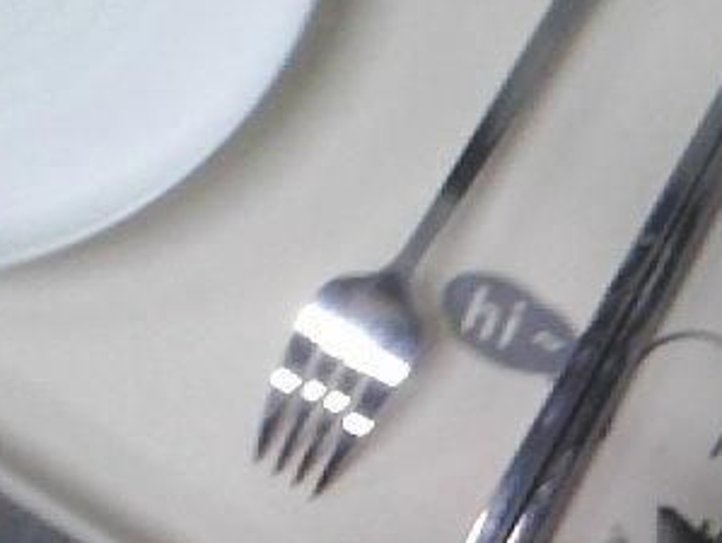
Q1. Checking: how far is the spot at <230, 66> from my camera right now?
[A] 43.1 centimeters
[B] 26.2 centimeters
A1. B

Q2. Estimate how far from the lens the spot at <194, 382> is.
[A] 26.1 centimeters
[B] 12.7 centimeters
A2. A

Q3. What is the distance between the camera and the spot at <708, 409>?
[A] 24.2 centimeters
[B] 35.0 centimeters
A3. A

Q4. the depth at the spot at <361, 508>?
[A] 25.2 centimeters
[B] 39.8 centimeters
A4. A

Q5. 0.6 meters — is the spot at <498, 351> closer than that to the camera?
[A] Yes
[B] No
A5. A

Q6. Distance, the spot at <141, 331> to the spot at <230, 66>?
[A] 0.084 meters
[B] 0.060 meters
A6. B

